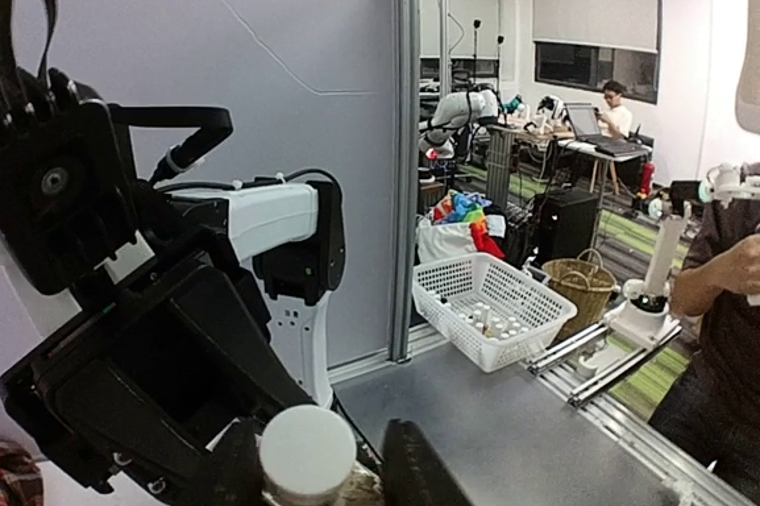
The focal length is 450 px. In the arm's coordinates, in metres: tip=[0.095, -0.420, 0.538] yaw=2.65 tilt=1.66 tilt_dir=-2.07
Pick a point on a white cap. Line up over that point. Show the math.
White cap: pixel (307, 447)
Going straight down, the gripper lands: below the image
Offset right in the image: about -0.003 m
Offset up in the image: about -0.021 m, ignoring height (the point only appears above the landing spot because of the viewpoint)
Image right, in the arm's axes = (cos(yaw), sin(yaw)) = (cos(2.65), sin(2.65)) = (-0.882, 0.472)
Image up, in the arm's axes = (-sin(yaw), cos(yaw)) = (-0.472, -0.882)
Move = offset right * image right + offset up * image up = -0.003 * (-0.882, 0.472) + (-0.021) * (-0.472, -0.882) = (0.013, 0.017) m
Target = tip + move = (0.095, -0.420) + (0.013, 0.017) = (0.108, -0.403) m
Distance to move = sqrt(0.013^2 + 0.017^2) = 0.021 m
Already lined up (within 0.02 m)? 0.021 >= 0.02, so no
